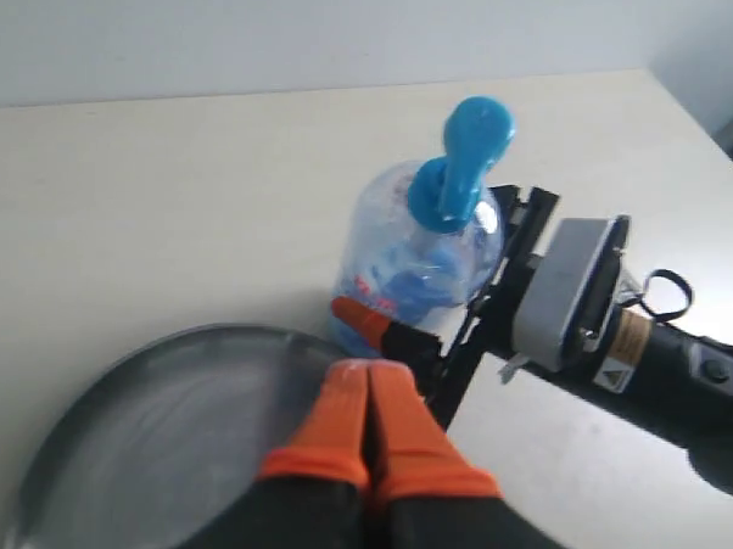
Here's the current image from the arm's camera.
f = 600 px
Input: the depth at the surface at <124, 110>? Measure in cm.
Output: Somewhere near 52.5 cm.
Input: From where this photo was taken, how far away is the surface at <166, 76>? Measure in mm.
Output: The camera is 526 mm from the surface at <166, 76>.
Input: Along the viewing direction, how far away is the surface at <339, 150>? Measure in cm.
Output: That's 59.4 cm.
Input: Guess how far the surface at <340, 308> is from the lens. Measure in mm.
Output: The depth is 367 mm.
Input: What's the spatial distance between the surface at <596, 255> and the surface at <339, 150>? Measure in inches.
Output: Straight line: 14.3 in.
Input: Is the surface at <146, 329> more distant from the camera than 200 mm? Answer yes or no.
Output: Yes
